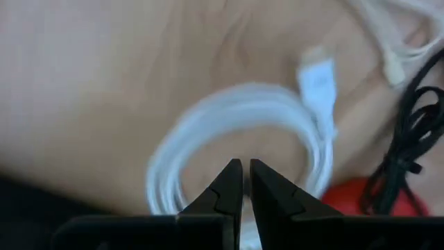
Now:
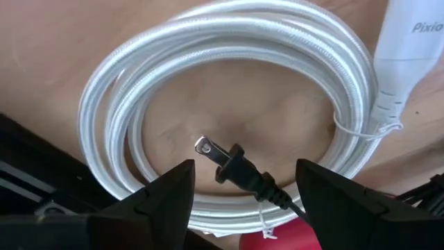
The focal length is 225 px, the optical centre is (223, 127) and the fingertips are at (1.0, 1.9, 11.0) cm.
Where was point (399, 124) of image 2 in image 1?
[335, 130]
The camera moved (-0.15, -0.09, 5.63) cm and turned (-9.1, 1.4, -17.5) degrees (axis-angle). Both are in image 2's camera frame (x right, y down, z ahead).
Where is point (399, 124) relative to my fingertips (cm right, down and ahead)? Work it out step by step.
In image 1: (335, 130)
Lens distortion: small
With the camera's turn undone = (335, 130) rotated by (9.1, -1.4, 17.5) degrees = (328, 127)
Parallax in x = 328 - 399 = -71 px
Pixels from centre = 328 - 223 = 105 px
Depth = (focal length * move right - pixels from centre * move ahead) / parallax = (225 * (-0.15) - 105 * 5.63) / (-71) = (-33.75 - 591.15) / (-71) = -624.9 / (-71) = 8.8 cm
Right of the camera = (x - centre x) * depth / focal length = (399 - 223) * 8.8 / 225 = 6.9 cm
Down from the camera = (y - centre y) * depth / focal length = (124 - 127) * 8.8 / 225 = -0.1 cm
Offset = (right, down, depth) - fingertips = (6.9, -0.1, 8.8) - (1.0, 1.9, 11.0) = (5.9, -2.0, -2.2) cm
Between the fingers? no
